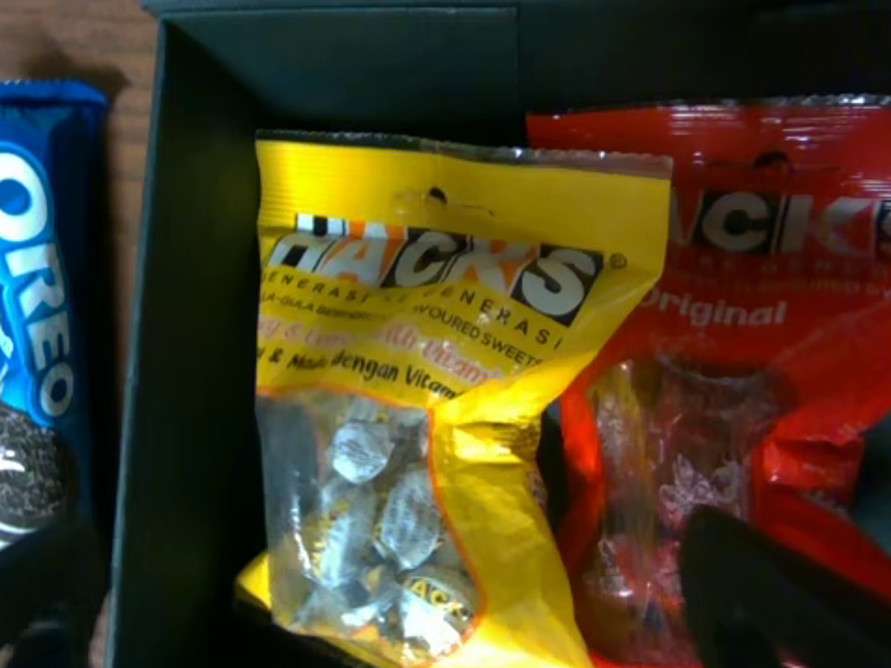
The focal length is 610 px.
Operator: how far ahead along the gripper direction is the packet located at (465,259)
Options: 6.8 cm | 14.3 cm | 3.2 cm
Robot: 6.8 cm
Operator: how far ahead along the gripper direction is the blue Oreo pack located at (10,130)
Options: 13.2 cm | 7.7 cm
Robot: 13.2 cm
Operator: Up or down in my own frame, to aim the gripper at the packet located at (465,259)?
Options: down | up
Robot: up
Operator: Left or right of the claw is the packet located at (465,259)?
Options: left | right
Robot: right
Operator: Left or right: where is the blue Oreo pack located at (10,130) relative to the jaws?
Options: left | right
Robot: left
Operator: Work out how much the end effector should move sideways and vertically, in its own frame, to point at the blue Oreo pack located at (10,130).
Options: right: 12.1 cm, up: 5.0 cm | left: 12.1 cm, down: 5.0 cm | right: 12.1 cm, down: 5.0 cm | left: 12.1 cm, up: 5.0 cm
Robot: left: 12.1 cm, up: 5.0 cm
